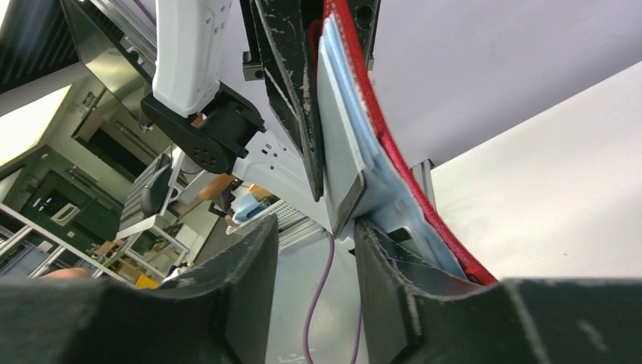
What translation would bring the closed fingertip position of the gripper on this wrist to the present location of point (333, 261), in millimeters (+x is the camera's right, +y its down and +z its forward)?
(32, 153, 562)

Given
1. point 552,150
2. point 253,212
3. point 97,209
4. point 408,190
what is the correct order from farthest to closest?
point 97,209
point 253,212
point 552,150
point 408,190

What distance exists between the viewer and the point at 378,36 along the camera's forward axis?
1.955 ft

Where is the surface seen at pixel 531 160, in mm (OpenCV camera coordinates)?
(342, -37, 522)

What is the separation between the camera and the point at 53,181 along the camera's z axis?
14.774ft

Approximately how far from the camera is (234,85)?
0.69 m

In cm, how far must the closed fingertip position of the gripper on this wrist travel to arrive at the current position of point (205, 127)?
29.6

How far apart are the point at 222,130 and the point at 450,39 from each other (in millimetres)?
435

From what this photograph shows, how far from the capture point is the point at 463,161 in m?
0.64

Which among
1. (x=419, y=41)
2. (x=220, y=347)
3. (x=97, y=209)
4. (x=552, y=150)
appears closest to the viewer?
(x=220, y=347)

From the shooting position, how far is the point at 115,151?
478.2 centimetres

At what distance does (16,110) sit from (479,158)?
4953mm

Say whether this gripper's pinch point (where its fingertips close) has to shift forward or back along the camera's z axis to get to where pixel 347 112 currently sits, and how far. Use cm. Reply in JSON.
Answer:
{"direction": "back", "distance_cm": 3.9}

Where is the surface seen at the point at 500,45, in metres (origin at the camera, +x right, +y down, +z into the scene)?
(0.317, -0.239, 0.566)

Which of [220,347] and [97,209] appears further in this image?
[97,209]

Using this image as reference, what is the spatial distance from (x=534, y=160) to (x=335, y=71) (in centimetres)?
52.8

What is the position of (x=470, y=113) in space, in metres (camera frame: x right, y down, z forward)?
(0.301, -0.139, 0.649)

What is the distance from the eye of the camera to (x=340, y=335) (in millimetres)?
548

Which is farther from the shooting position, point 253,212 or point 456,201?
point 253,212

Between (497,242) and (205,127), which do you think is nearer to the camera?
(205,127)

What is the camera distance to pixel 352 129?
4.30 inches

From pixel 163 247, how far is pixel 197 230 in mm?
486

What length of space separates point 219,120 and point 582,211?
47.0 cm

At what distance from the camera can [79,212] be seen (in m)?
4.64

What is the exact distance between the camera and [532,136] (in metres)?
0.56

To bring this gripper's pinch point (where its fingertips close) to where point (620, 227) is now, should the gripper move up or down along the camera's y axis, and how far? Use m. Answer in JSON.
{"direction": "down", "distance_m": 0.033}

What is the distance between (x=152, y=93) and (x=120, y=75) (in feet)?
1.07
